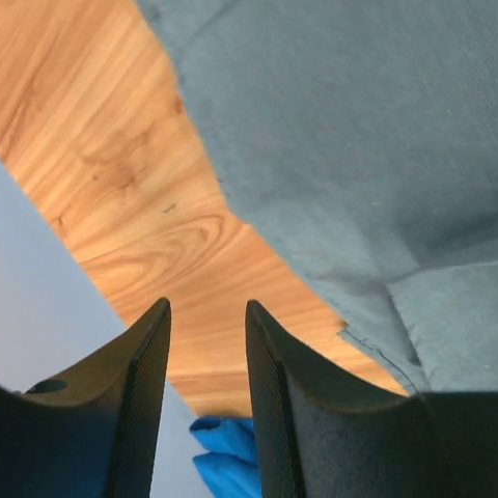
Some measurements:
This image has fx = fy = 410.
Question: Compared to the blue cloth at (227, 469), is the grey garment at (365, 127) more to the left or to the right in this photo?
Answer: right

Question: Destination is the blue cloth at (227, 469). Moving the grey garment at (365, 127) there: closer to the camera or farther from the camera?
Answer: farther

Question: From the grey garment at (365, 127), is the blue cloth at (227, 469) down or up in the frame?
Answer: down

